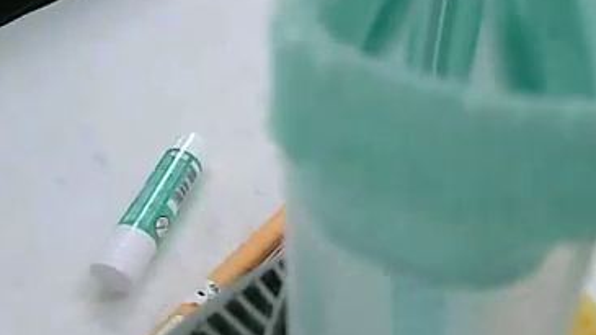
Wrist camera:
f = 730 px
The glue stick — how wide is it in reality?
approx. 2.1 centimeters
depth from camera for the glue stick
approx. 32.2 centimeters
The glue stick: how long?
approx. 8.7 centimeters
